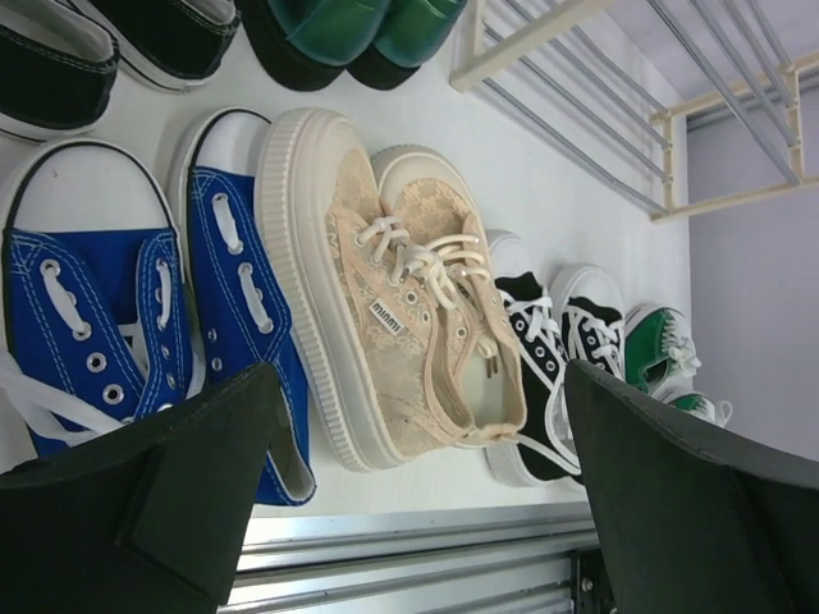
How far off is the black-and-white sneaker at (541,457) from the hand's fingertips? Measure in cm. No need to be exact. Number only.
33
depth from camera for the green dress shoe at (416,28)
Measure in cm. No need to be exact. Number only.
38
